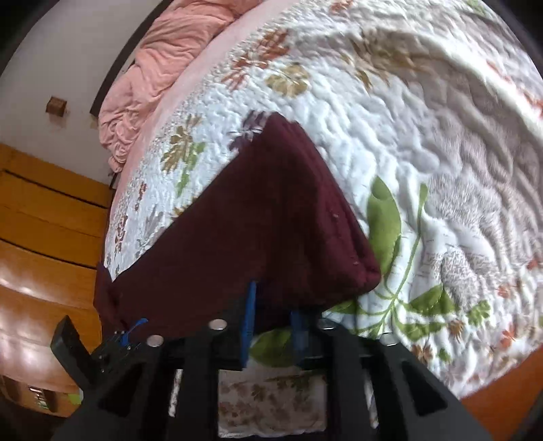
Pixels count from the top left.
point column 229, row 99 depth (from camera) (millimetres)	262
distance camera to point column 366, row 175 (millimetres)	112
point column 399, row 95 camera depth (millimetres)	104
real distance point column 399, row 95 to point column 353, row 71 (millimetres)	54
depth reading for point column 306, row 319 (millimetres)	82
